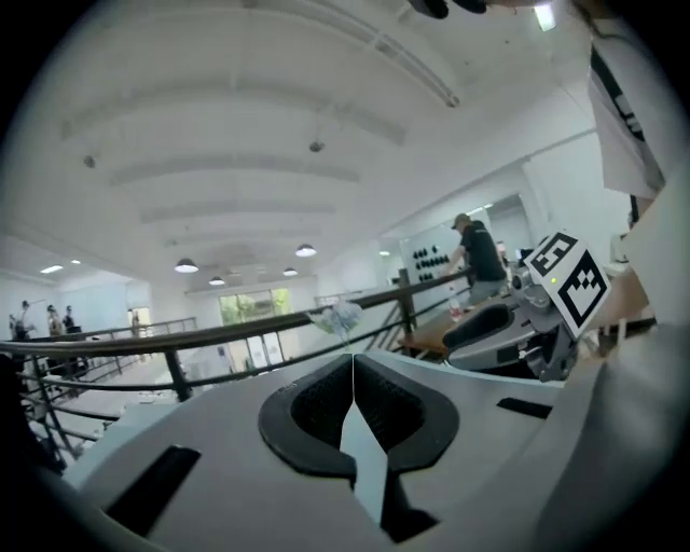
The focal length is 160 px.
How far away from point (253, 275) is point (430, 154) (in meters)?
6.566

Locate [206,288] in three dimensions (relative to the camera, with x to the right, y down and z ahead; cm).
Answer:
(-538.9, 52.7, 494.9)

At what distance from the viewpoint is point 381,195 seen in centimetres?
348.7

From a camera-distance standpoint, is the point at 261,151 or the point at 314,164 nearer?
the point at 261,151

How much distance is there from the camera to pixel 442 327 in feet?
3.028

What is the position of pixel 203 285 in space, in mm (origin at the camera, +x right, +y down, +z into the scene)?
(-5454, 401, 4849)

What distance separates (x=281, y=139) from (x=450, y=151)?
265.9 cm

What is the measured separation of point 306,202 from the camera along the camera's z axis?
12.825 ft

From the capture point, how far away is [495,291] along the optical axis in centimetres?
127.8

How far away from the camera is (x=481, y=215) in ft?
11.150

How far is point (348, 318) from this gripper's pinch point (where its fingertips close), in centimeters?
36.1

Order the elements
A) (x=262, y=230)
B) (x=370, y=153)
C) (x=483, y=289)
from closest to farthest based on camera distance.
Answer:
(x=483, y=289)
(x=370, y=153)
(x=262, y=230)

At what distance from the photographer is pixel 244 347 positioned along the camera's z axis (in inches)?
184.02

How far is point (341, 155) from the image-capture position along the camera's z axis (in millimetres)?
2719

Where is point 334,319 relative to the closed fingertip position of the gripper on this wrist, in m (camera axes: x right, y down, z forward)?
(-0.053, 0.079, 0.353)

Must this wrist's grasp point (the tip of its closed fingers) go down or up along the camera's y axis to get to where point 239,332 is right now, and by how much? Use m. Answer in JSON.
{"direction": "down", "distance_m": 0.197}

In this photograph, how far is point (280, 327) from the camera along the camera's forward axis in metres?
0.694

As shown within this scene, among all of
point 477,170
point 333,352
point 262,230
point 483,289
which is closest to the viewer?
point 333,352

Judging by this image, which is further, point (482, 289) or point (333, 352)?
point (482, 289)

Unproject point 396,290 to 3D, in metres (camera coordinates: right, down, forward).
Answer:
(0.323, 0.113, 1.114)

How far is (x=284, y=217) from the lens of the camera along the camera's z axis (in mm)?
4259

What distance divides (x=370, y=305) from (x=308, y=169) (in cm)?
315.6

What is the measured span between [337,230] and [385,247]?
170.7cm

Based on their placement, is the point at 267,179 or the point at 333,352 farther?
the point at 267,179

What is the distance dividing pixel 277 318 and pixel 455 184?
2898 mm

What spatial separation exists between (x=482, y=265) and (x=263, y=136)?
11.475 feet

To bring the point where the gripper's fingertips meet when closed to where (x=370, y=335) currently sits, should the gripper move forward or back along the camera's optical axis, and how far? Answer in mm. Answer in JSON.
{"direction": "forward", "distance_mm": 869}
